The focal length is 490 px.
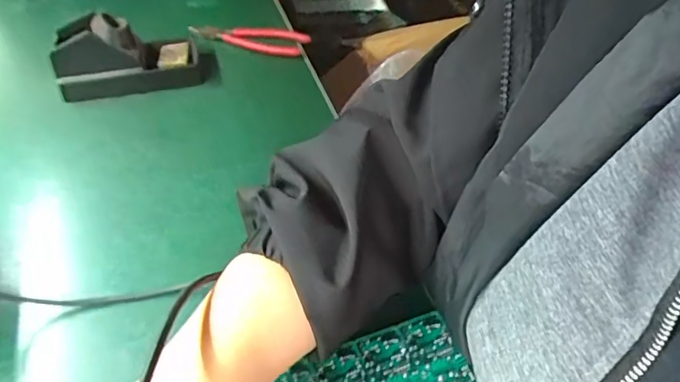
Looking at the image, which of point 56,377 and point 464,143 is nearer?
point 464,143

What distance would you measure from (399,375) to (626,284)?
175mm

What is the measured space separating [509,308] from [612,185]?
0.258 ft

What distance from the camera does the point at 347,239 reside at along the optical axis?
0.910 ft

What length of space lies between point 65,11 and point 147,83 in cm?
21.2

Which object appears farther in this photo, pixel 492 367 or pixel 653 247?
pixel 492 367

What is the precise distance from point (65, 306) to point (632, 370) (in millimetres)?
363

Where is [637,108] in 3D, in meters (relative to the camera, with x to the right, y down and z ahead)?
(0.110, -0.031, 0.183)

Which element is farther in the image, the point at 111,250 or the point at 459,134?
the point at 111,250

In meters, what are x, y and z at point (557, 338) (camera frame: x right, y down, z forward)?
(0.093, 0.063, 0.210)

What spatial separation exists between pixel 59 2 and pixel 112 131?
10.42 inches

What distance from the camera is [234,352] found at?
0.255 m

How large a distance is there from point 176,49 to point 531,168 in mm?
464

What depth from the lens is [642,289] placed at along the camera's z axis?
0.191m

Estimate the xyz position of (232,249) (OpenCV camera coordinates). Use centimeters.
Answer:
(-8.9, 4.9, 41.0)

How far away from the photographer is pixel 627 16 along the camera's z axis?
0.613 ft

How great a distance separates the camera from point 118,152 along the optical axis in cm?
48.8

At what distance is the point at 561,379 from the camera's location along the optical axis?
0.209m

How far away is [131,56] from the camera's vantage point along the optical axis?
52.2 centimetres

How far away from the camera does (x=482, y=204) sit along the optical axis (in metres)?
0.247

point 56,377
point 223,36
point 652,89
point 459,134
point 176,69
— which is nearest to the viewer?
point 652,89

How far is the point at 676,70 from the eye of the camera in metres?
0.173

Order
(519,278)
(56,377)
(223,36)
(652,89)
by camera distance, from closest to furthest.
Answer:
(652,89), (519,278), (56,377), (223,36)
